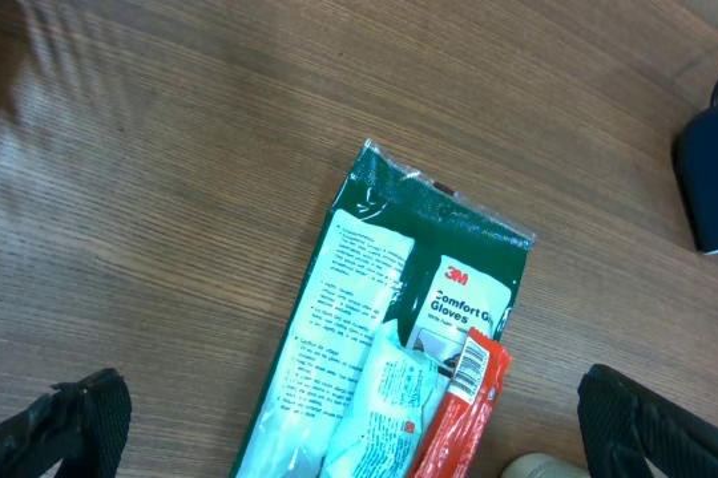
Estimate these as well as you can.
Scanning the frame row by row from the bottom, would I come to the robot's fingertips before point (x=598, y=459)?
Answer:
No.
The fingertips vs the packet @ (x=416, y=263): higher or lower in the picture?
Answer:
Lower.
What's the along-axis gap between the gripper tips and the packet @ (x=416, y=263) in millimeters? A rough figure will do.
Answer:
158 mm.
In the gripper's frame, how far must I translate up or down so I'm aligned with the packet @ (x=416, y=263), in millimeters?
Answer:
Down by 55 mm.
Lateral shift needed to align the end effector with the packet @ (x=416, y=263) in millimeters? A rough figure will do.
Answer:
Right by 38 mm.
